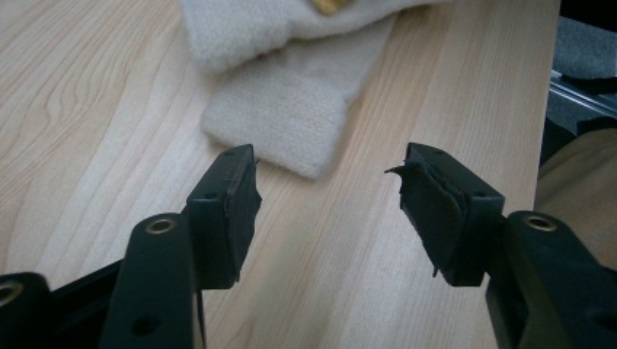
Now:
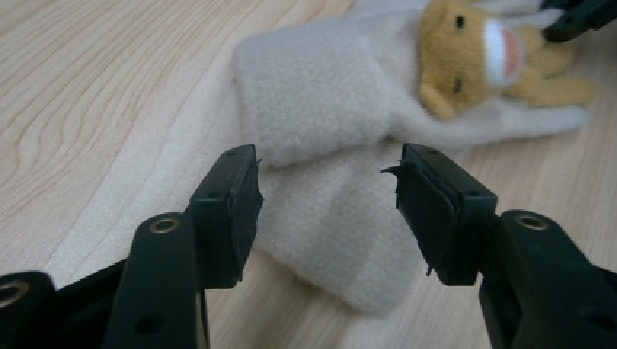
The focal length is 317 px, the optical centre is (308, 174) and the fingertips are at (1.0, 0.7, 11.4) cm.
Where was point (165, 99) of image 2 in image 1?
[146, 63]
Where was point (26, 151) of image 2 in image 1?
[53, 110]
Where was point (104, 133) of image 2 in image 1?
[105, 91]
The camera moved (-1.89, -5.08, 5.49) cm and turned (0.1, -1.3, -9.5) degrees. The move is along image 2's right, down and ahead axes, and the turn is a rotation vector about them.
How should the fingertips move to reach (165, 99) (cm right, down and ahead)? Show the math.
In image 1: (146, 63)
Lens distortion: small
Without the rotation = (146, 63) rotated by (-0.1, 1.3, 9.5) degrees = (175, 40)
Parallax in y = 40 - 99 = -59 px
Pixels from centre = 40 - 174 = -134 px
Depth = (focal length * move down - pixels from centre * move ahead) / parallax = (317 * (-5.08) - (-134) * 5.49) / (-59) = (-1610.36 - (-735.66)) / (-59) = -874.7 / (-59) = 14.8 cm
Right of the camera = (x - centre x) * depth / focal length = (165 - 308) * 14.8 / 317 = -6.7 cm
Down from the camera = (y - centre y) * depth / focal length = (99 - 174) * 14.8 / 317 = -3.5 cm
From the fingertips = (right, down, depth) - fingertips = (-6.7, -3.5, 14.8) - (1.0, 0.7, 11.4) = (-7.7, -4.2, 3.4) cm
Between the fingers? no
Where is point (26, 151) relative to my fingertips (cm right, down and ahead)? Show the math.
In image 1: (53, 110)
Lens distortion: small
Without the rotation = (53, 110) rotated by (-0.1, 1.3, 9.5) degrees = (78, 72)
Parallax in y = 72 - 151 = -79 px
Pixels from centre = 72 - 174 = -102 px
Depth = (focal length * move down - pixels from centre * move ahead) / parallax = (317 * (-5.08) - (-102) * 5.49) / (-79) = (-1610.36 - (-559.98)) / (-79) = -1050.38 / (-79) = 13.3 cm
Right of the camera ≈ -12.0 cm
Down from the camera ≈ -1.0 cm
From the fingertips = (right, down, depth) - fingertips = (-12.0, -1.0, 13.3) - (1.0, 0.7, 11.4) = (-13.0, -1.7, 1.9) cm
Between the fingers? no
